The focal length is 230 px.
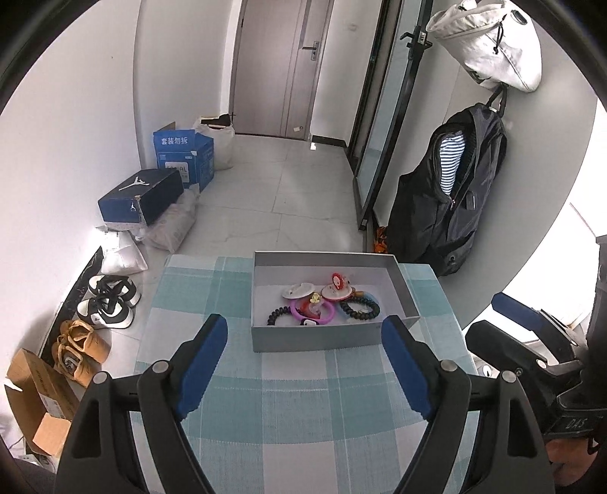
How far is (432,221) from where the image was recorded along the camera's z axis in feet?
1.48

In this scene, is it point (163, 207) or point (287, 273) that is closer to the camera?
point (287, 273)

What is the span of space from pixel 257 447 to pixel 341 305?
0.623 ft

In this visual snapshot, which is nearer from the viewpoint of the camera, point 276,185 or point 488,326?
point 488,326

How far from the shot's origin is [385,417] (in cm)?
20.3

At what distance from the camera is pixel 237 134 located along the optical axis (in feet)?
6.83

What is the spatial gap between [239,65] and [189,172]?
1.47 metres

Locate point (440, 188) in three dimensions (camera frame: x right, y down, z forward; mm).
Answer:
(252, -130, 363)

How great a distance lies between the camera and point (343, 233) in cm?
113.3

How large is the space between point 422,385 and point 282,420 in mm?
183

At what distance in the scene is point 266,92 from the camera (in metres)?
1.82

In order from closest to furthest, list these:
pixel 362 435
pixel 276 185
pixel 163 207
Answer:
pixel 362 435 < pixel 163 207 < pixel 276 185

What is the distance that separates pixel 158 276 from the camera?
0.77 metres

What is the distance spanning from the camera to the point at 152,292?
71.6 centimetres

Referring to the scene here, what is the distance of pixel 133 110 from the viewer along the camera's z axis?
0.71 metres

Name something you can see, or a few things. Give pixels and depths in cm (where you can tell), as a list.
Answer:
- purple ring bracelet (294, 310)
- dark backpack (452, 198): 40.9 cm
- open grey box (402, 289): 26.7 cm
- dark shoebox (144, 200): 70.1 cm
- teal checked cloth (304, 399): 21.2 cm
- closed door (281, 68): 165.4 cm

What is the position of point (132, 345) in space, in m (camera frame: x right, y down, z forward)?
(-0.550, 0.277, 0.567)

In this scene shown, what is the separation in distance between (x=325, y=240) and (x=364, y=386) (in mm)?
876
